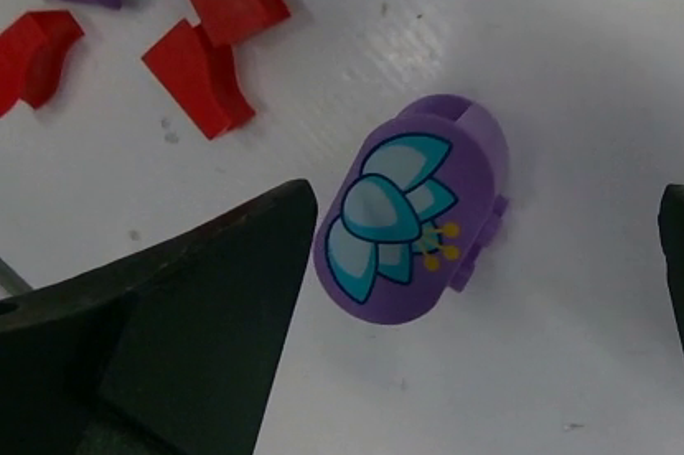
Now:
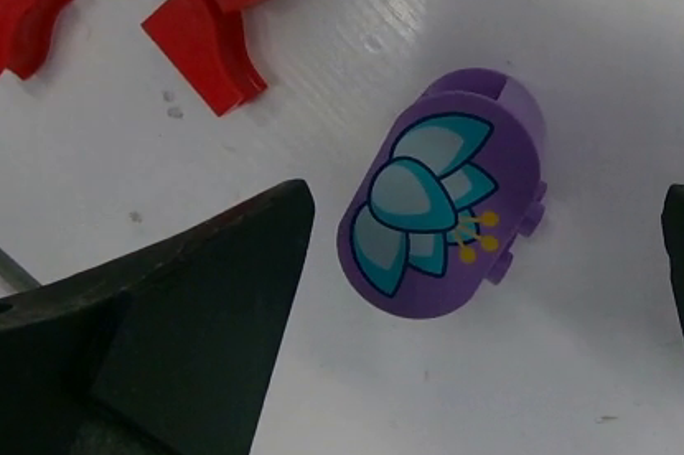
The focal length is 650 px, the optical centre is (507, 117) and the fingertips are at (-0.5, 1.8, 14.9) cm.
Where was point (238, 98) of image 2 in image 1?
[227, 123]
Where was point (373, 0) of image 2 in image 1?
[350, 34]
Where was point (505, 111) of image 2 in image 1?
[462, 131]
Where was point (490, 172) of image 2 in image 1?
[450, 186]
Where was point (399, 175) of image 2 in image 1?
[368, 190]
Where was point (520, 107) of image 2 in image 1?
[478, 128]
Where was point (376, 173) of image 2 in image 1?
[347, 189]
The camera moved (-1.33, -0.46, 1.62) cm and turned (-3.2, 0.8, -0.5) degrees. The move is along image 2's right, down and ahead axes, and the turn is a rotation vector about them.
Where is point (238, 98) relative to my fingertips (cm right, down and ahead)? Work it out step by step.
Match in image 1: (227, 123)
Lens distortion: small
Without the rotation = (227, 123) rotated by (3.2, -0.8, 0.5) degrees = (216, 84)
Disparity in x = 216 - 238 = -22 px
Pixels from centre = 216 - 507 = -291 px
Depth = (focal length * move right - pixels from centre * move ahead) / disparity = (650 * (-1.33) - (-291) * 1.62) / (-22) = (-864.5 - (-471.42)) / (-22) = -393.08 / (-22) = 17.9 cm
Right of the camera = (x - centre x) * depth / focal length = (238 - 507) * 17.9 / 650 = -7.4 cm
Down from the camera = (y - centre y) * depth / focal length = (98 - 117) * 17.9 / 650 = -0.5 cm
From the fingertips = (right, down, depth) - fingertips = (-7.4, -0.5, 17.9) - (-0.5, 1.8, 14.9) = (-6.9, -2.3, 3.0) cm
Would the fingertips close on that exact spot? no
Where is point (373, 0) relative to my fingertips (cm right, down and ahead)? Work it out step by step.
Match in image 1: (350, 34)
Lens distortion: small
Without the rotation = (350, 34) rotated by (3.2, -0.8, 0.5) degrees = (340, -5)
Disparity in x = 340 - 373 = -33 px
Pixels from centre = 340 - 507 = -167 px
Depth = (focal length * move right - pixels from centre * move ahead) / disparity = (650 * (-1.33) - (-167) * 1.62) / (-33) = (-864.5 - (-270.54)) / (-33) = -593.96 / (-33) = 18.0 cm
Right of the camera = (x - centre x) * depth / focal length = (373 - 507) * 18.0 / 650 = -3.7 cm
Down from the camera = (y - centre y) * depth / focal length = (0 - 117) * 18.0 / 650 = -3.2 cm
From the fingertips = (right, down, depth) - fingertips = (-3.7, -3.2, 18.0) - (-0.5, 1.8, 14.9) = (-3.2, -5.0, 3.1) cm
Would the fingertips close on that exact spot? no
